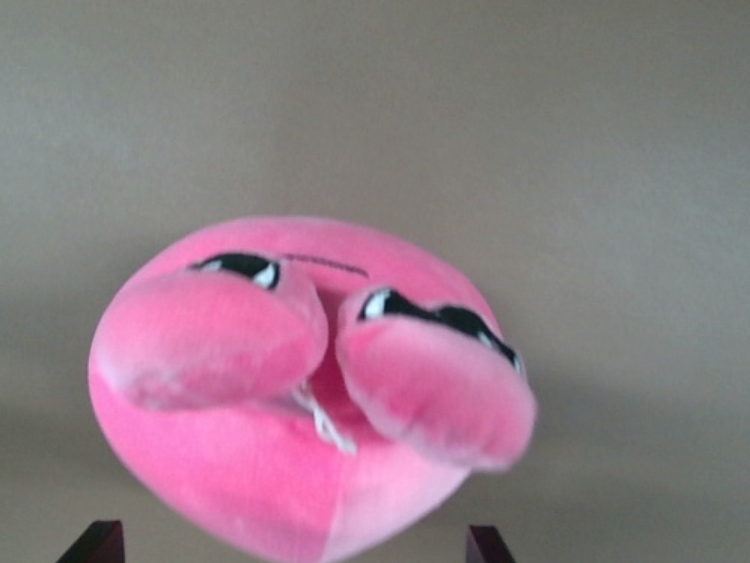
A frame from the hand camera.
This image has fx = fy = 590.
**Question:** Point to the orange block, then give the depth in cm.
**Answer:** I can't spot any orange block.

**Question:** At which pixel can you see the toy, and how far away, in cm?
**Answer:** 306,386, 15.9 cm

